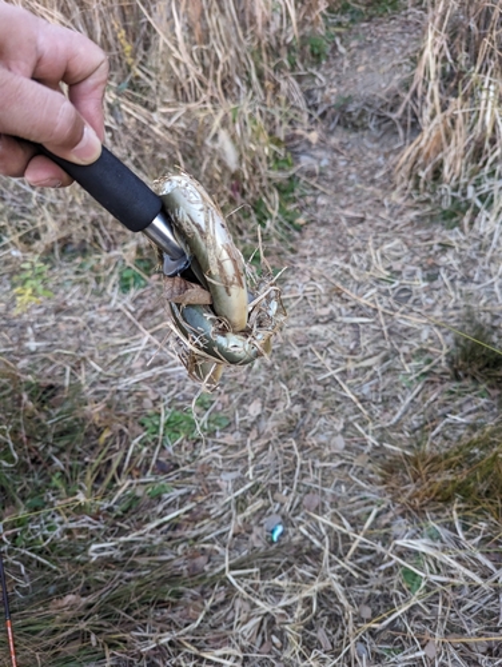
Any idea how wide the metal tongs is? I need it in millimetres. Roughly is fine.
~27 mm
